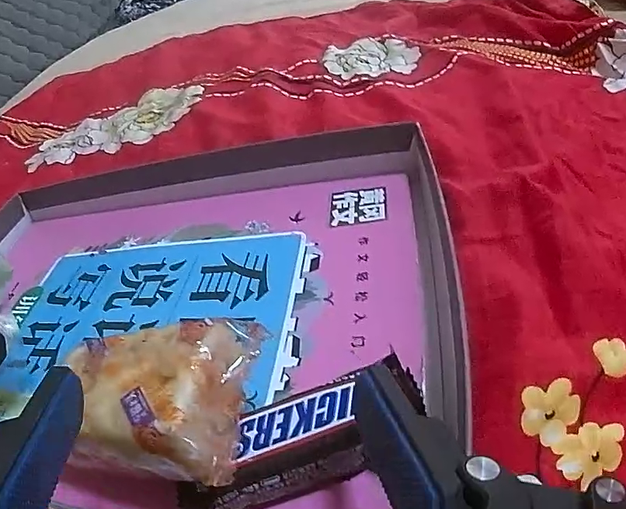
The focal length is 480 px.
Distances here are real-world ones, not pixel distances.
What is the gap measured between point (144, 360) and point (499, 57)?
368 millimetres

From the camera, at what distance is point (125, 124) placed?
43.0cm

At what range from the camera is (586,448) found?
0.428ft

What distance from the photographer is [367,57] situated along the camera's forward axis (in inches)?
16.62

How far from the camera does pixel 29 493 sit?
0.07 m

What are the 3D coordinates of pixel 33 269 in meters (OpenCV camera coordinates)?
(-0.187, 0.011, 0.283)

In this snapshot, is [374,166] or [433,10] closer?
[374,166]

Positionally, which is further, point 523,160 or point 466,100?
point 466,100

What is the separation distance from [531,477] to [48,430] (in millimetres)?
137

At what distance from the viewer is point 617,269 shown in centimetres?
17.6

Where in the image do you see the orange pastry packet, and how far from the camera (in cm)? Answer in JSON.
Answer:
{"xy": [165, 396], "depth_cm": 12.8}

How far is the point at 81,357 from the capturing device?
0.533ft

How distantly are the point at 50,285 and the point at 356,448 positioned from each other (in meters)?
0.22

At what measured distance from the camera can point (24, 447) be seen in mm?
74

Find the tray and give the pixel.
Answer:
(444, 264)

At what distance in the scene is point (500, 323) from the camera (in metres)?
0.18

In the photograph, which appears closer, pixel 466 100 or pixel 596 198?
pixel 596 198

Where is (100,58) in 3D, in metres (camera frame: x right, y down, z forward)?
(-0.365, -0.352, 0.736)

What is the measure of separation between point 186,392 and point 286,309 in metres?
0.09
